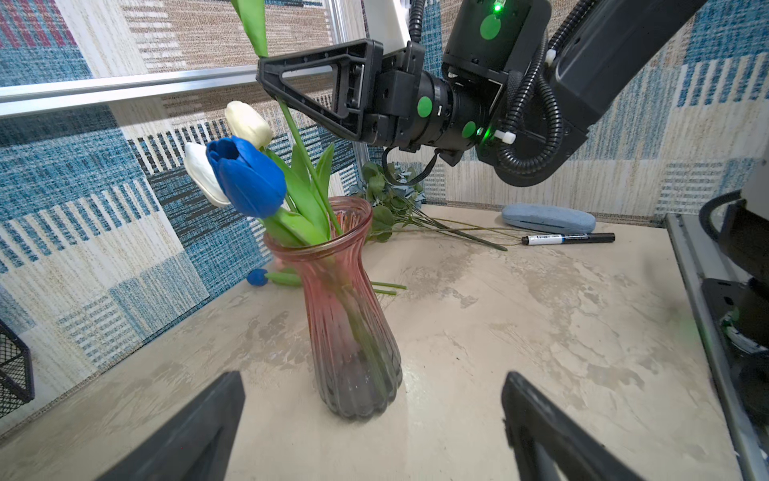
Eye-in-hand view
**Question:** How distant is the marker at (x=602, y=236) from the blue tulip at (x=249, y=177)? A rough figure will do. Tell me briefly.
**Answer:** ~23 inches

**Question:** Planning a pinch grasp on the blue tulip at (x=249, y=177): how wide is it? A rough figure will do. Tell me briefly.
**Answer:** roughly 1 inch

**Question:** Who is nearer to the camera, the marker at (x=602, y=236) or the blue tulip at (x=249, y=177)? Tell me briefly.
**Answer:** The blue tulip is nearer.

